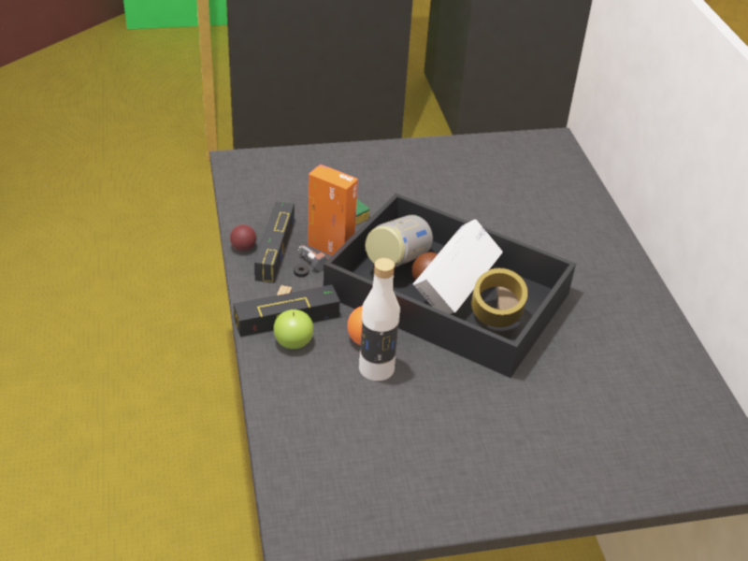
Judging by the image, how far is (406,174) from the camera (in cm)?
218.3

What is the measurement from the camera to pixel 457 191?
2.146 m

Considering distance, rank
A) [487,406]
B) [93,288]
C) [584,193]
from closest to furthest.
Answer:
[487,406], [584,193], [93,288]

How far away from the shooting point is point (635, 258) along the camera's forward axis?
6.582ft

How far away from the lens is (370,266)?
6.369ft

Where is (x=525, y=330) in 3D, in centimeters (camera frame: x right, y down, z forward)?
(25.6, 8.4, 172.5)

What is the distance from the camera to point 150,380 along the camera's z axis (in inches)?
107.32

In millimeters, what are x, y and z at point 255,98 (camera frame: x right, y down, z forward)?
(-378, -581, 3270)

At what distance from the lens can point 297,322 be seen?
68.23 inches

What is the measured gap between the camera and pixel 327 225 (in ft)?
6.313

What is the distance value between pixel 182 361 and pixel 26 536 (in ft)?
2.086

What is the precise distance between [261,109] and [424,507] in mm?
2029

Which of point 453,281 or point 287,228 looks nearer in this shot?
point 453,281

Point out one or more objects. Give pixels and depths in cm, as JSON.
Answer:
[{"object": "box", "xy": [274, 242], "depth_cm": 191.4}, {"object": "bottle", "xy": [380, 325], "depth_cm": 164.0}]

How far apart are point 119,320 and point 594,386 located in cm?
159.2

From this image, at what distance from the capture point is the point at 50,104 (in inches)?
146.65

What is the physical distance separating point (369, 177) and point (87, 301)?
45.65 inches

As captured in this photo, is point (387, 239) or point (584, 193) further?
point (584, 193)
